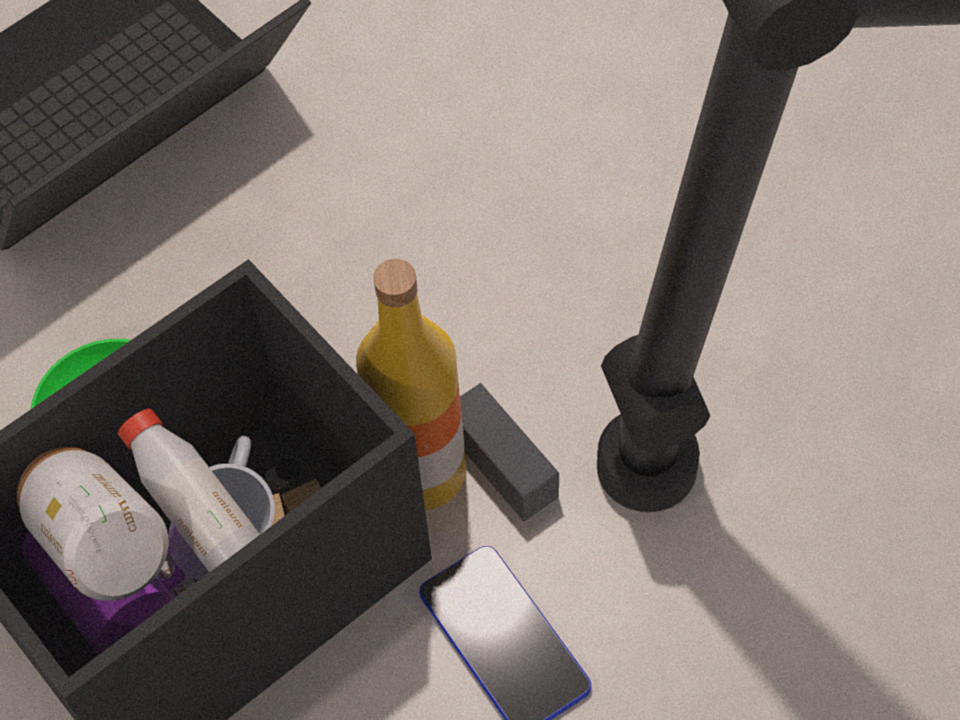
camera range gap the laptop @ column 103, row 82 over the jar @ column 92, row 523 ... 0.50 meters
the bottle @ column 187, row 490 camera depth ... 1.27 meters
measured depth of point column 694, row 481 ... 1.48 meters
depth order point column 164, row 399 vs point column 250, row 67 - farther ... Point column 250, row 67
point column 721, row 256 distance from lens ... 1.19 meters
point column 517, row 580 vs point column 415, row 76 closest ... Point column 517, row 580
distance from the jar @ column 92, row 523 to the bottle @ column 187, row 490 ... 0.08 meters
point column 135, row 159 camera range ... 1.67 meters
